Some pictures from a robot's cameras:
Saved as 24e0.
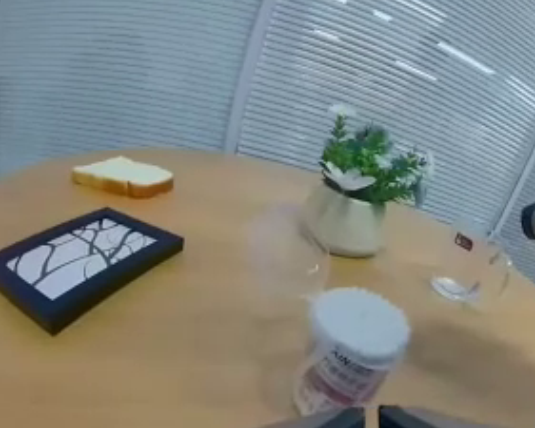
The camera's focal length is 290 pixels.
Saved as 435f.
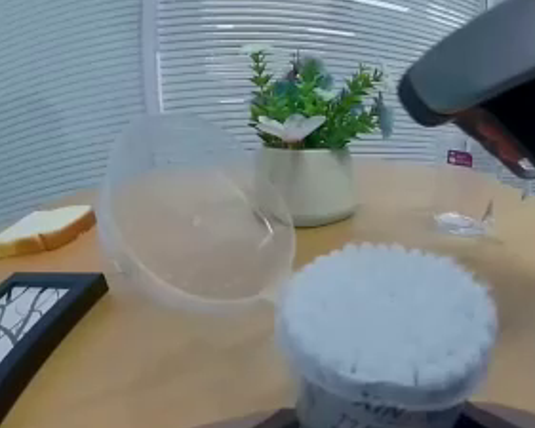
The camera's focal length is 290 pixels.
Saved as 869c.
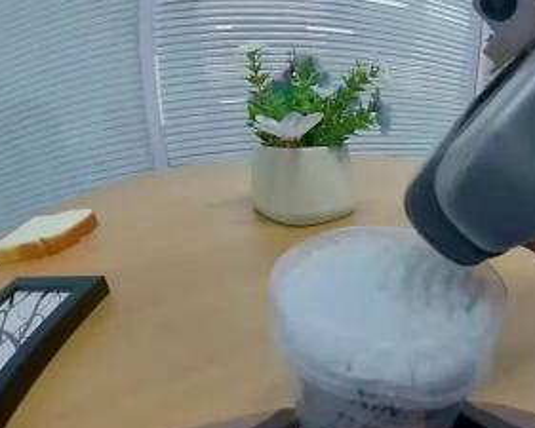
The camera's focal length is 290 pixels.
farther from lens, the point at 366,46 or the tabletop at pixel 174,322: the point at 366,46
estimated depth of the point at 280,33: 80.1 centimeters
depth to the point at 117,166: 87.6 centimeters
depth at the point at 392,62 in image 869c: 83.7 centimeters
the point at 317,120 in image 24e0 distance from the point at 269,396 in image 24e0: 88.6 centimeters
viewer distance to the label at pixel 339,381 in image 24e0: 12.4 centimeters
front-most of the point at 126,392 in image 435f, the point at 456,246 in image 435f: the point at 126,392 in image 435f
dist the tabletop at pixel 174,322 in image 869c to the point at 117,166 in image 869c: 82.2 centimeters
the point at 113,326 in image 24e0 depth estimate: 20.0 centimeters
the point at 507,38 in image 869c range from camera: 8.7 centimeters
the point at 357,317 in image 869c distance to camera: 5.5 centimeters
